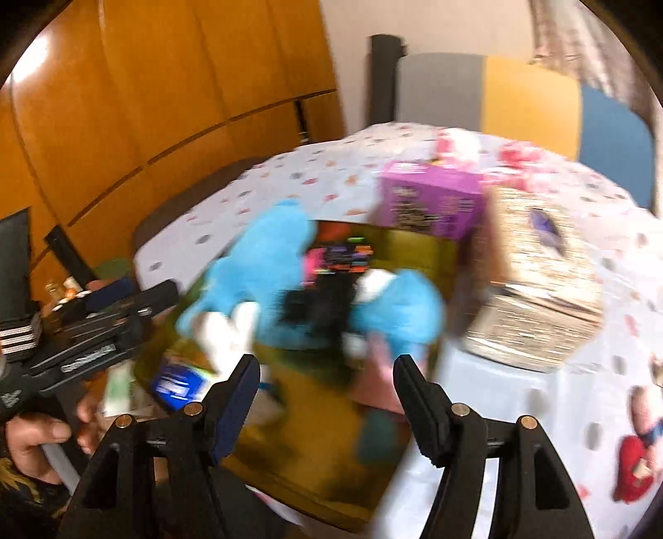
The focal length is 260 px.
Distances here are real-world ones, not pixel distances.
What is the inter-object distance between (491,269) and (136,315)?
254 millimetres

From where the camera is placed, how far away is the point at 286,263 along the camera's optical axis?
0.249 meters

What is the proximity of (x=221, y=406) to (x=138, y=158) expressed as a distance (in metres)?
0.968

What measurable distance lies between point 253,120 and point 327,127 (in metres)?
0.488

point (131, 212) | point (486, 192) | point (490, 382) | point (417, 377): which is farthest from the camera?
point (131, 212)

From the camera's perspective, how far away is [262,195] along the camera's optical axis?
0.538 m

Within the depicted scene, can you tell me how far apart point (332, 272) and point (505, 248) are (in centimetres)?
16.3

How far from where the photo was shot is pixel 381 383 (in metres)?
0.164

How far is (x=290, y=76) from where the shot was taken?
0.913m

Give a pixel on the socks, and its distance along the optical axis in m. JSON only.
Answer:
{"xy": [228, 332], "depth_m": 0.229}

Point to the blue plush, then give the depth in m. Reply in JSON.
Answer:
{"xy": [265, 264], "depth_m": 0.243}

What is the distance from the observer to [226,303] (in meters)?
0.247

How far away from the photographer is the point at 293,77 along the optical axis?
36.44 inches

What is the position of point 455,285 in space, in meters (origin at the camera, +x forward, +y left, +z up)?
(0.266, -0.148, 0.005)

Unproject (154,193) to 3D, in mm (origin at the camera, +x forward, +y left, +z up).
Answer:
(729, 626, 349)

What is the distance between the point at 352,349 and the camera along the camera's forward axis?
0.202 metres

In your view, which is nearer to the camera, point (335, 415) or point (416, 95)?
point (335, 415)

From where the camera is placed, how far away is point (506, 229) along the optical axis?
17.1cm

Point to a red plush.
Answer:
[630, 466]

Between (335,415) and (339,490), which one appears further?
(335,415)
